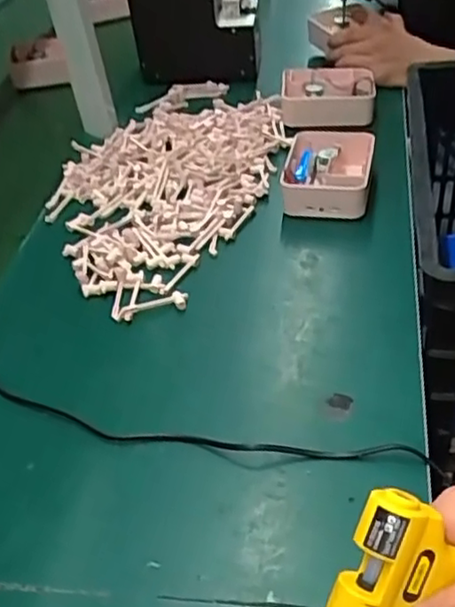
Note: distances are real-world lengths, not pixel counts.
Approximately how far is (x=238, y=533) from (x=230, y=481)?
4.7 centimetres

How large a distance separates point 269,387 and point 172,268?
0.664 feet

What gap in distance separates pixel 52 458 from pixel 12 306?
199mm

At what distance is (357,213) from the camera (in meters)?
0.755

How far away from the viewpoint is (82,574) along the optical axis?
444 millimetres

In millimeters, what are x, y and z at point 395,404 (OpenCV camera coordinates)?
(141, 85, 533)

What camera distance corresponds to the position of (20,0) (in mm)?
1618

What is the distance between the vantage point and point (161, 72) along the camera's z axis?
111.6 centimetres

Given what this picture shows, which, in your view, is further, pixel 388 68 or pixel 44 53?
pixel 44 53

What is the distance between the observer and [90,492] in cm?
49.5

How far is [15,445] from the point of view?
541mm

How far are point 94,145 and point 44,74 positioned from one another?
0.304 m

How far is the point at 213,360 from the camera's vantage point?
0.599 meters

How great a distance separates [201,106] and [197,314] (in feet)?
1.478

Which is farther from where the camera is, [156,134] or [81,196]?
[156,134]

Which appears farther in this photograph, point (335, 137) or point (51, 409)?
point (335, 137)

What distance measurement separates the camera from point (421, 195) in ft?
2.084

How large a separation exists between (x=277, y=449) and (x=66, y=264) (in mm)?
344

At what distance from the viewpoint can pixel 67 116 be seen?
95.4cm

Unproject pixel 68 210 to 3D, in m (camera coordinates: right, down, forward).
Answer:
(-0.190, -0.108, 0.824)

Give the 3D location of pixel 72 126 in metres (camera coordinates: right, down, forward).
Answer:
(-0.207, -0.234, 0.942)

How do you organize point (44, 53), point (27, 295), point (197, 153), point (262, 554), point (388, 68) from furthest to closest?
1. point (44, 53)
2. point (388, 68)
3. point (197, 153)
4. point (27, 295)
5. point (262, 554)

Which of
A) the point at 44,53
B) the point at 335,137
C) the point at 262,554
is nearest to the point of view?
the point at 262,554
